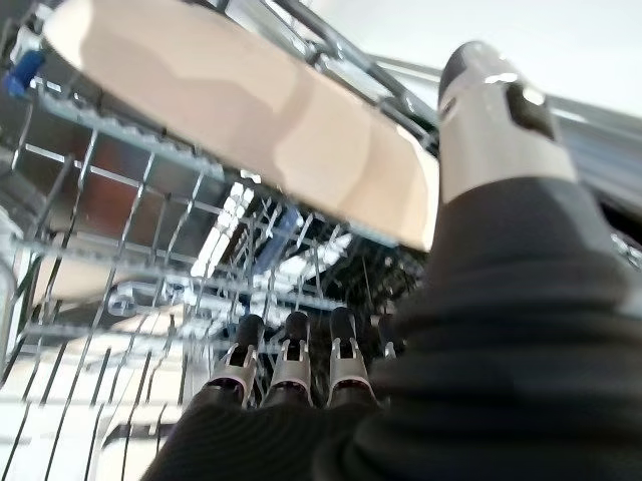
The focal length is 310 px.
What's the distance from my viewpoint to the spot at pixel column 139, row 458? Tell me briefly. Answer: The camera is 39.3 centimetres from the spot at pixel column 139, row 458.
